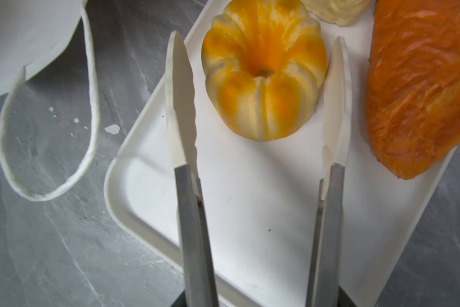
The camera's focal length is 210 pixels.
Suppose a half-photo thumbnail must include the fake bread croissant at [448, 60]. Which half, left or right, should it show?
Right

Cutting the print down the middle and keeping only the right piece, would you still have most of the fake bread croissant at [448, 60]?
Yes

